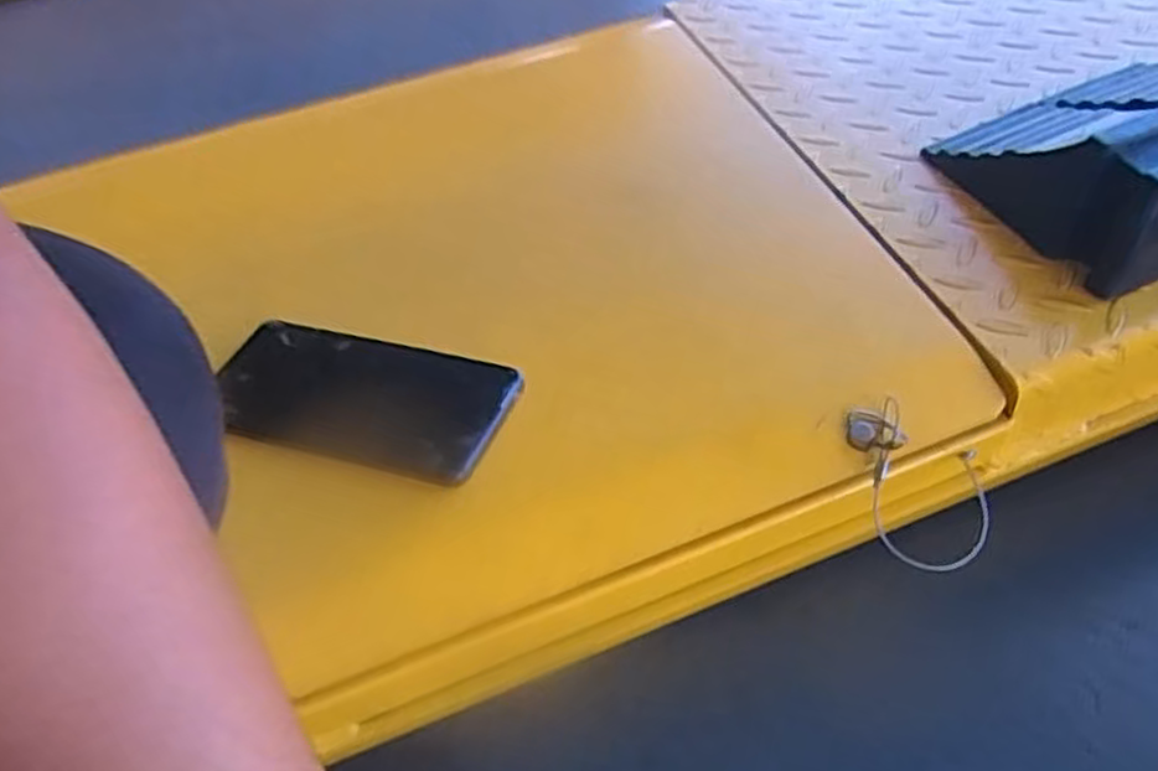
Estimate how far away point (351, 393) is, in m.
0.45
